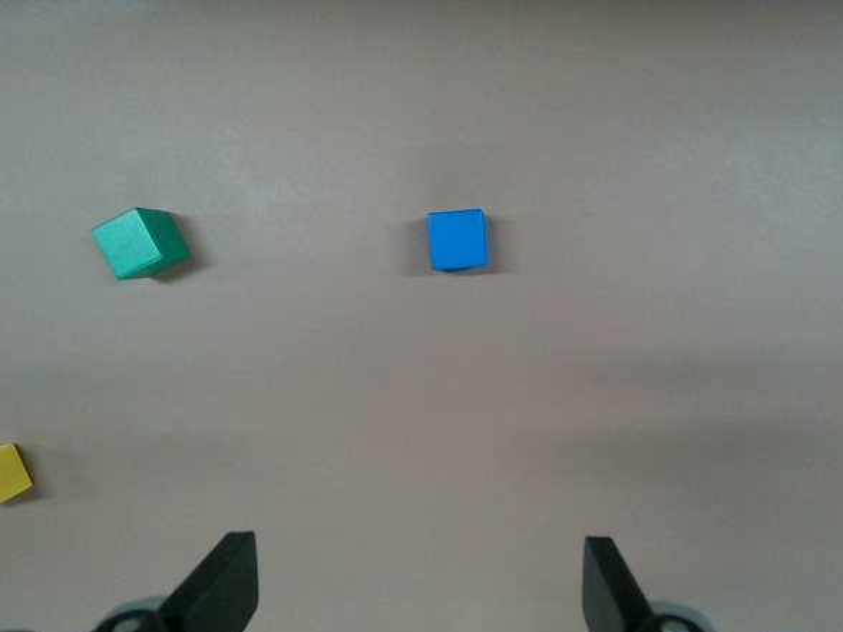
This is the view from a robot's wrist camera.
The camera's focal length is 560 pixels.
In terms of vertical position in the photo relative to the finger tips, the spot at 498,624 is further down.
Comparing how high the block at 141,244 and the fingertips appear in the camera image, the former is higher.
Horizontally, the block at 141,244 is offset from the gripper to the left.
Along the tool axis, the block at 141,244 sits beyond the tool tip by 33.6 cm.
